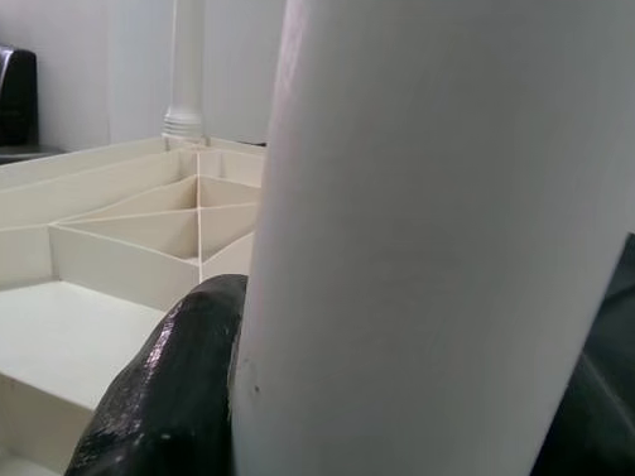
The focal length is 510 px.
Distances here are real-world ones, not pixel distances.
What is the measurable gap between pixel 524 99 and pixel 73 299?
31.7cm

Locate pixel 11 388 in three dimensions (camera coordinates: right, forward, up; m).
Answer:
(-0.125, 0.202, -0.062)

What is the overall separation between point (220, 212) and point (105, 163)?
0.499ft

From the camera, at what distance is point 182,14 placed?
0.507 m

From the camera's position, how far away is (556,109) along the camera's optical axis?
5.4 cm

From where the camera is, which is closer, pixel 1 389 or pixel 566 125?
pixel 566 125

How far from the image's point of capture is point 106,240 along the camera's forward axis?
0.999 feet

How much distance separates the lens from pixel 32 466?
0.205 m

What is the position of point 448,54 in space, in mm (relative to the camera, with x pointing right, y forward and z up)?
(14, 53, 19)

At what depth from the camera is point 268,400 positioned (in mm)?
55

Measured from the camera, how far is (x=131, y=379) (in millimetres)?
60

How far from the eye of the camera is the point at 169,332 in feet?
0.216

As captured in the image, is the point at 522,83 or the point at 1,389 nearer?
the point at 522,83

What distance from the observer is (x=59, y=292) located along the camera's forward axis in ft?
1.052

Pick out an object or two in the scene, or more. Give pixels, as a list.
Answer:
- leg (442,240)

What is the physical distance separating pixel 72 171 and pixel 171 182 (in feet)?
0.339

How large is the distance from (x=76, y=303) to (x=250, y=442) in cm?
29.1
